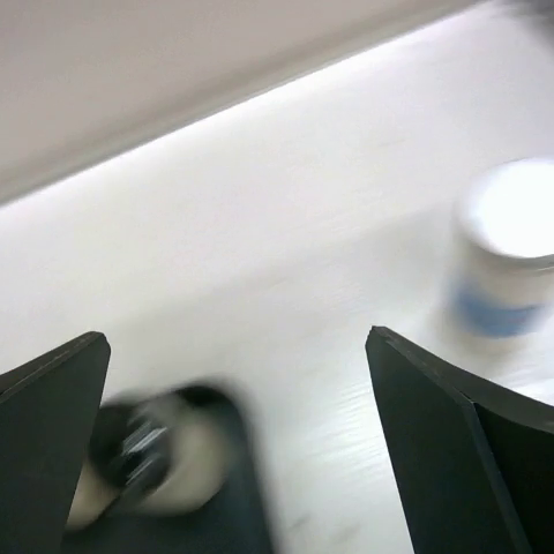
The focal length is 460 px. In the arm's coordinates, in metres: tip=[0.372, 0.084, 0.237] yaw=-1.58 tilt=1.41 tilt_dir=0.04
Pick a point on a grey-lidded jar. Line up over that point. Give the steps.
Grey-lidded jar: pixel (532, 218)
Spot straight below the gripper: (331, 451)
Offset right in the image ≈ 0.124 m
Offset up in the image ≈ 0.073 m
Image right, in the arm's axes = (cos(yaw), sin(yaw)) = (cos(-1.58), sin(-1.58)) = (-0.009, -1.000)
Image up, in the arm's axes = (-sin(yaw), cos(yaw)) = (1.000, -0.009)
Move = offset right · image right + offset up · image up = 0.124 · (-0.009, -1.000) + 0.073 · (1.000, -0.009) = (0.072, -0.125) m
Target = tip + move = (0.372, 0.084) + (0.072, -0.125) = (0.444, -0.041) m
Length of the move = √(0.072² + (-0.125)²) = 0.144 m
Lined up to begin with (within 0.02 m)? 0.144 ≥ 0.02, so no
